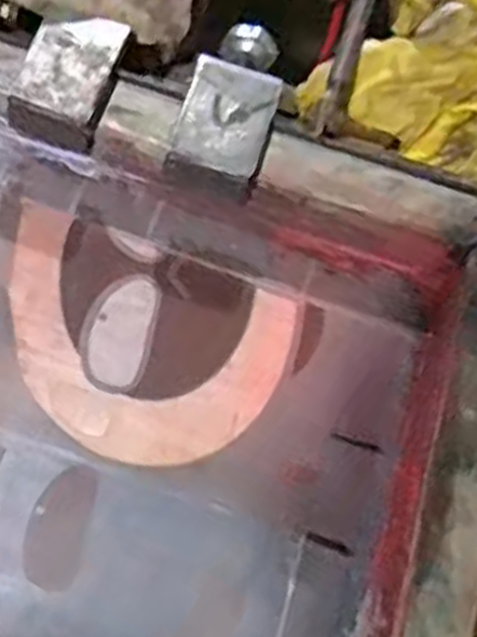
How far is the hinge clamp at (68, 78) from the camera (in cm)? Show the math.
Endpoints: (96, 18), (50, 145)
Physical size: about 8.1 cm
Size in pixels = sqrt((96 - 50)^2 + (145 - 18)^2) = 135 px
Focal length: about 850 px
Depth = focal length * physical size / size in pixels = 850 * 8.1 / 135 = 51.0 cm
